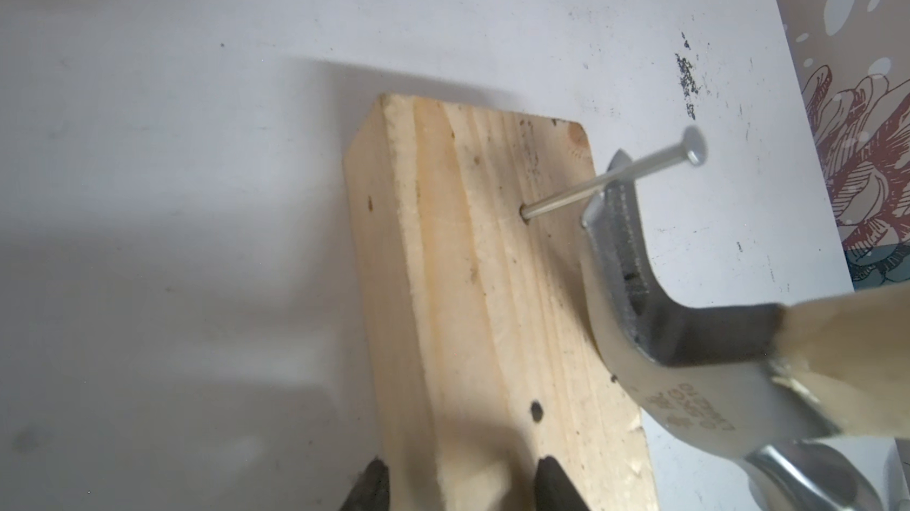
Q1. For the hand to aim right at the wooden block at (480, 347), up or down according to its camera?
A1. up

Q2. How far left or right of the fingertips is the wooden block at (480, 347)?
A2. right 0.6 centimetres

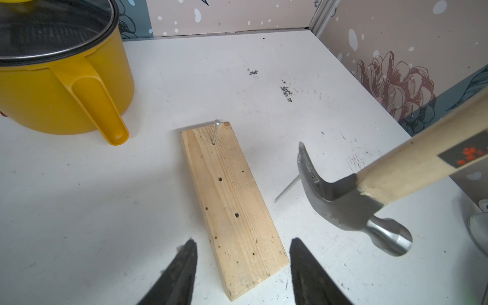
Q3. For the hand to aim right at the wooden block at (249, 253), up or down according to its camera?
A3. down

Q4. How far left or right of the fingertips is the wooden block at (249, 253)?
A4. right 0.8 centimetres

